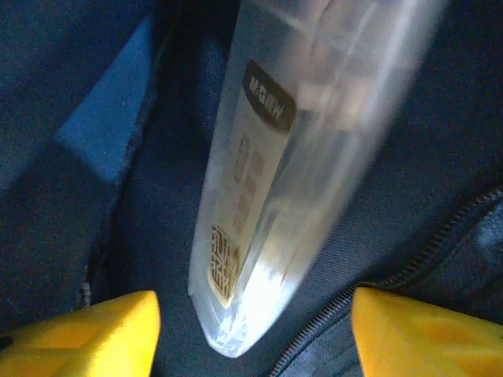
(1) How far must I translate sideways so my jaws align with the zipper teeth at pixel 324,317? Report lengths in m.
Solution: Roughly 0.022 m to the right for the zipper teeth at pixel 324,317.
